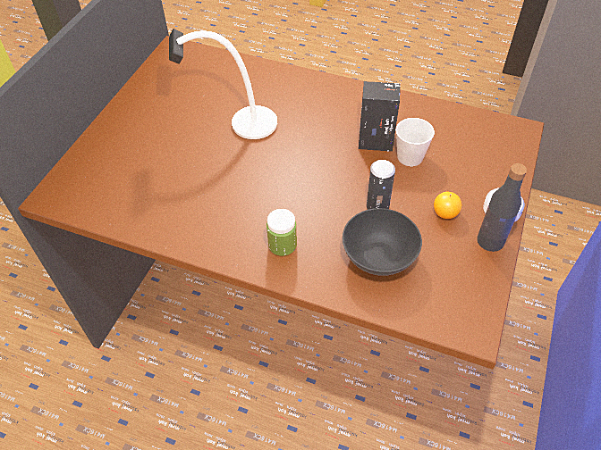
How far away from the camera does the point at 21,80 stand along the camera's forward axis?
131.7 centimetres

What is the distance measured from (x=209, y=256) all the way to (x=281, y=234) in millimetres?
177

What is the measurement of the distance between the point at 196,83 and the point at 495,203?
897 millimetres

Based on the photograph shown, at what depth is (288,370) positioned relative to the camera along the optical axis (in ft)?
6.279

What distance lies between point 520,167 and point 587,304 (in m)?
0.685

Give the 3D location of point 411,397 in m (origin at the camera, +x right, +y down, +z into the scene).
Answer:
(0.340, 0.528, 1.852)

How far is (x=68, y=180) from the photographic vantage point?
1469 millimetres

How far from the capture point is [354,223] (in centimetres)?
131.8

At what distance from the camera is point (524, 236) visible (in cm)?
222.3

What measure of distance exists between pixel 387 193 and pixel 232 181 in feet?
1.246

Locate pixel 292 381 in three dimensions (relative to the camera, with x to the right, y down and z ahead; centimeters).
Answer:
(-2.3, 48.8, 189.0)

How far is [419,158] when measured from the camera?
4.792 feet

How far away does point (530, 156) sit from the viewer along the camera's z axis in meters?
1.497

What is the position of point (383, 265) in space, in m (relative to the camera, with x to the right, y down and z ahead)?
(0.177, 0.087, 1.300)

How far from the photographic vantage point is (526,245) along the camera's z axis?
219.8 cm

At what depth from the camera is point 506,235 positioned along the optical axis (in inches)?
50.57

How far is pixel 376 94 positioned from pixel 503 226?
1.369 ft

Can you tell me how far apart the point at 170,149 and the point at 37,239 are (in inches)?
15.73
